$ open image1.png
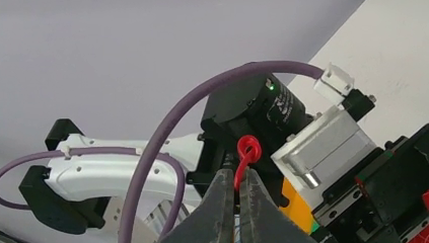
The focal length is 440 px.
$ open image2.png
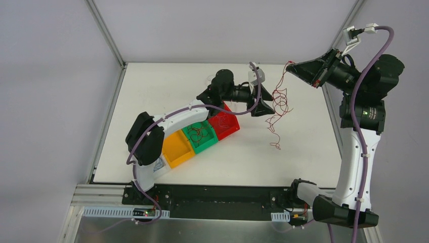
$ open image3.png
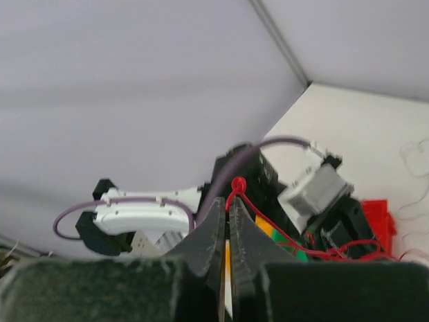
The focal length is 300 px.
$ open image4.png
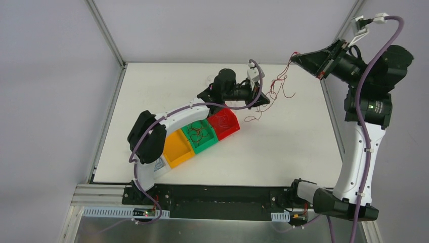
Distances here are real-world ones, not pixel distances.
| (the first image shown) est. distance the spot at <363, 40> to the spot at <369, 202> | 74 cm. |
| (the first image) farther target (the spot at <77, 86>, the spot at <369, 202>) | The spot at <77, 86>. |
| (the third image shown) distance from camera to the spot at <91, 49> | 80 cm. |
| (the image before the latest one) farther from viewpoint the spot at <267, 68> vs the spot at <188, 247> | The spot at <267, 68>. |
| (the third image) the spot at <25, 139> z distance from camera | 81 cm. |
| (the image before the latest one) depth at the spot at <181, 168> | 102 cm. |
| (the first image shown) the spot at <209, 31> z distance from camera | 96 cm. |
